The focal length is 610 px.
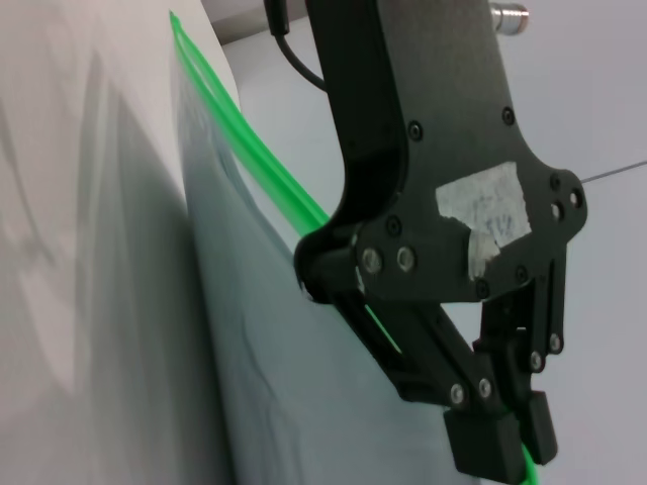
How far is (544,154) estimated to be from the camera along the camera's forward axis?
62.4cm

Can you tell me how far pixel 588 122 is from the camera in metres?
0.630
